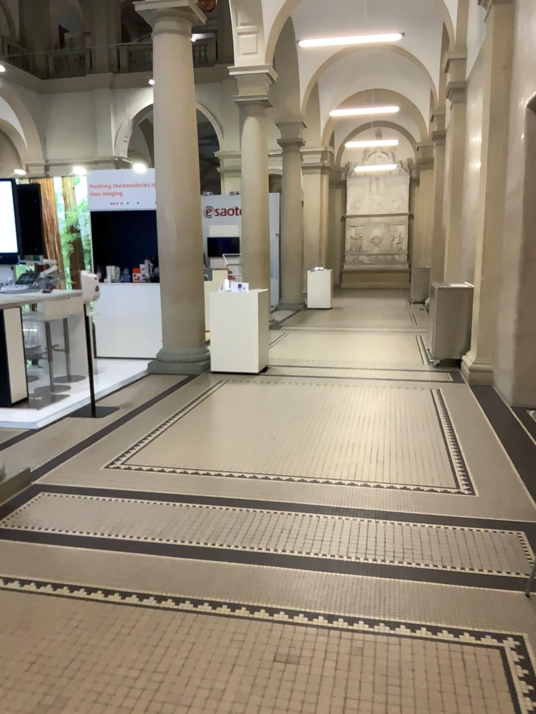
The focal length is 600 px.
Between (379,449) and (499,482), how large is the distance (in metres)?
0.90

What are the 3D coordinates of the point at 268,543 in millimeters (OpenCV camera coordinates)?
(6, 963, 2947)

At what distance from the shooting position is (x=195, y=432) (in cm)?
476

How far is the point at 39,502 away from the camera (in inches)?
135

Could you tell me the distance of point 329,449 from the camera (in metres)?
4.36

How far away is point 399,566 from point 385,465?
1310mm

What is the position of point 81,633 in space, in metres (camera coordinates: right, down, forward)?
(-0.71, 1.08, 2.27)

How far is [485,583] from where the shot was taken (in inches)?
102

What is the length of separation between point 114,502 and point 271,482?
0.95 m

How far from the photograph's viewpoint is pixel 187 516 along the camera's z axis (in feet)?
10.7

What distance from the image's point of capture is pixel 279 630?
7.41 feet

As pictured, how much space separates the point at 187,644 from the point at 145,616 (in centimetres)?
25

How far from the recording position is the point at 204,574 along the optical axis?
268cm

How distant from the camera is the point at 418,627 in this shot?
228 centimetres

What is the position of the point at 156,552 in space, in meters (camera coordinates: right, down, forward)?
(-0.53, 0.98, 2.88)

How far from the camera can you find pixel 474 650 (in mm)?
2123
